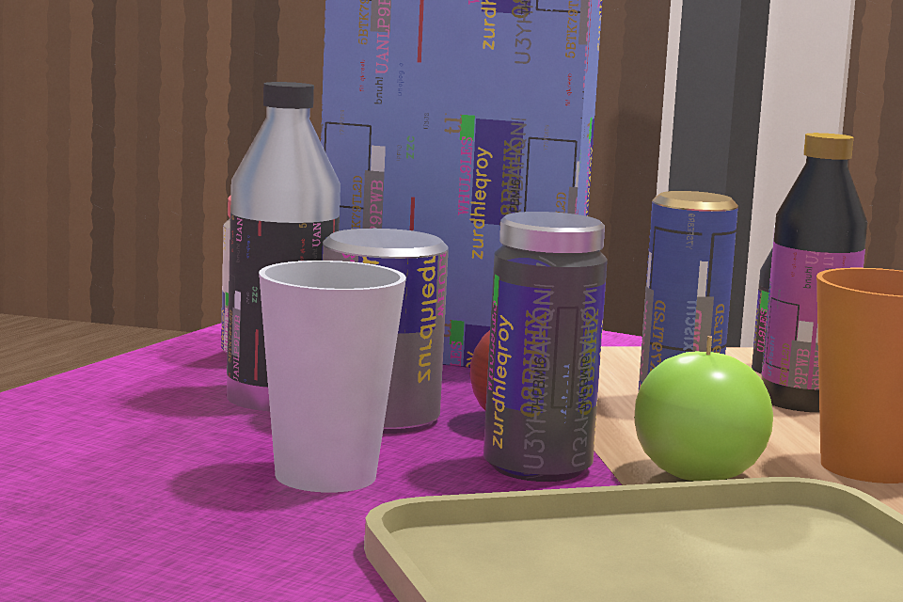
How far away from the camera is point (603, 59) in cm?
422.3

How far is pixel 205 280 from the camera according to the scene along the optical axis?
4550mm

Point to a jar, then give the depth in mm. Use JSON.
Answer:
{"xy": [545, 345], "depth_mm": 906}

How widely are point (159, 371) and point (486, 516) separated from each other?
0.34m

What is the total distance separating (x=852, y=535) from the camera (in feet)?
2.81

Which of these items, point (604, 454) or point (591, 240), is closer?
point (591, 240)

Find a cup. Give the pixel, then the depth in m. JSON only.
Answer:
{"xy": [329, 368], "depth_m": 0.872}

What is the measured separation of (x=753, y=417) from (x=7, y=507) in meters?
0.39

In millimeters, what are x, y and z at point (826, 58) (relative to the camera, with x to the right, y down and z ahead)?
(770, -497, 3526)

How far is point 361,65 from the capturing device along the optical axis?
1.14 meters

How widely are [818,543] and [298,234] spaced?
14.07 inches

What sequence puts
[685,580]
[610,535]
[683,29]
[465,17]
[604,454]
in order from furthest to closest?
[683,29]
[465,17]
[604,454]
[610,535]
[685,580]

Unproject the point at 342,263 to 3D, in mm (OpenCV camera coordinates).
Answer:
(-59, -20, 930)

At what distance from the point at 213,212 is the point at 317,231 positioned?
3535mm

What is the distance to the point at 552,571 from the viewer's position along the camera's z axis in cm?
78.8

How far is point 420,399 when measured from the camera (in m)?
1.00

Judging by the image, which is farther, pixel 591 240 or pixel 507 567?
pixel 591 240

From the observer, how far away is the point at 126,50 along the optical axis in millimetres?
4469

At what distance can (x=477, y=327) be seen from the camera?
1.16m
